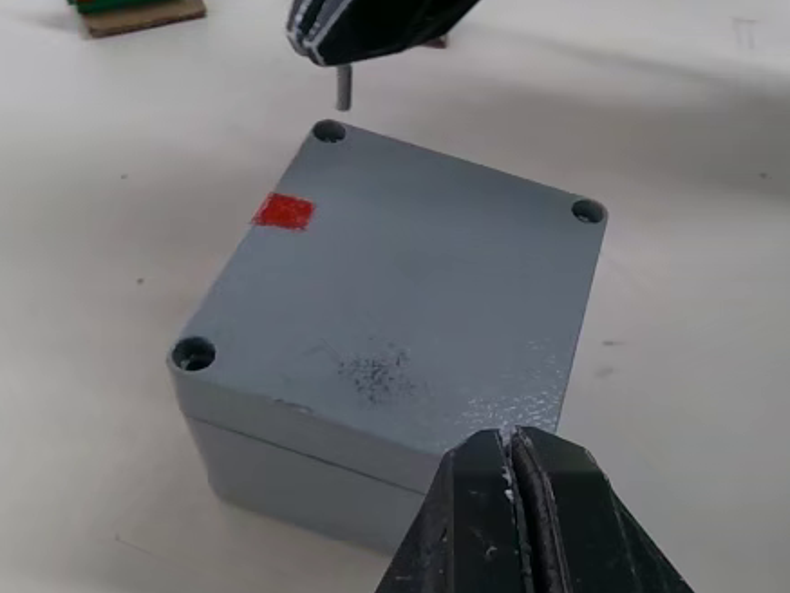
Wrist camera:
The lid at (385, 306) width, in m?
0.066 metres
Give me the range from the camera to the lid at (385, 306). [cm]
13.6 centimetres
